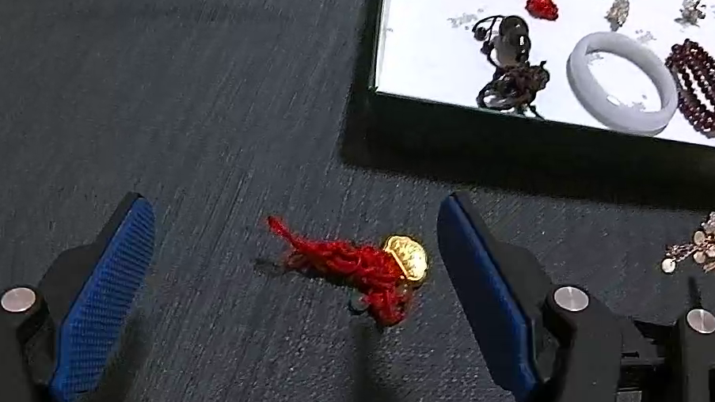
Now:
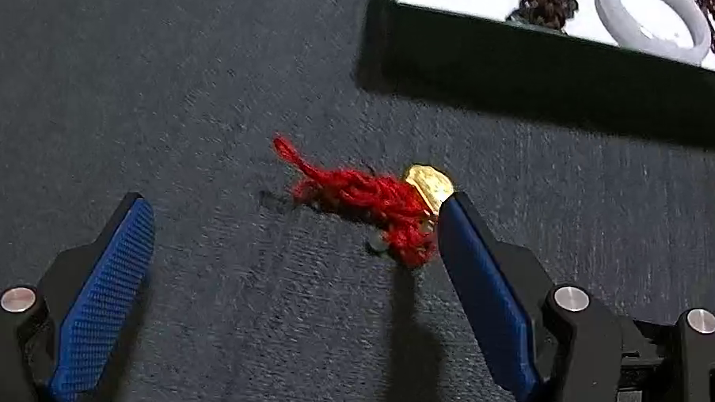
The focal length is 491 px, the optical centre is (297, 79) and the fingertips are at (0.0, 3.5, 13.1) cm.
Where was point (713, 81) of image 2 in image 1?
[675, 147]
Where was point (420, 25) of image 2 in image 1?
[399, 111]
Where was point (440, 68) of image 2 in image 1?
[417, 142]
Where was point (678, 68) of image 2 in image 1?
[641, 140]
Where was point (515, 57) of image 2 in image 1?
[487, 133]
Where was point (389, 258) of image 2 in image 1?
[368, 317]
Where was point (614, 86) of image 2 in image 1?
[579, 154]
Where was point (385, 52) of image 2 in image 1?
[368, 129]
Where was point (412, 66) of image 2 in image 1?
[393, 140]
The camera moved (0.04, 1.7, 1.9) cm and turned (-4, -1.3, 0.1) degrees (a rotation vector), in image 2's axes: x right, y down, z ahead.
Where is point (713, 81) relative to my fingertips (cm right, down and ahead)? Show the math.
In image 1: (675, 147)
Lens distortion: too large to triangulate
Estimated depth ≈ 13.7 cm
Right of the camera ≈ 15.9 cm
Down from the camera ≈ 0.1 cm
From the fingertips = (right, down, depth) - fingertips = (15.9, 0.1, 13.7) - (0.0, 3.5, 13.1) = (15.9, -3.4, 0.6) cm
Between the fingers? no
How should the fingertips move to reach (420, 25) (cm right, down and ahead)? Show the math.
In image 1: (399, 111)
Lens distortion: small
With the camera's turn undone = (399, 111) rotated by (4, 1.3, -0.1) degrees = (410, 77)
Disparity in y = 77 - 25 = 52 px
Pixels from centre = 77 - 79 = -2 px
Depth = (focal length · move down - pixels from centre · move ahead) / disparity = (491 · 1.7 - (-2) · 1.9) / 52 = (834.7 - (-3.8)) / 52 = 838.5 / 52 = 16.1 cm
Right of the camera = (x - centre x) · depth / focal length = (420 - 297) · 16.1 / 491 = 4.0 cm
Down from the camera = (y - centre y) · depth / focal length = (25 - 79) · 16.1 / 491 = -1.8 cm
From the fingertips = (right, down, depth) - fingertips = (4.0, -1.8, 16.1) - (0.0, 3.5, 13.1) = (4.0, -5.3, 3.0) cm
Between the fingers? no
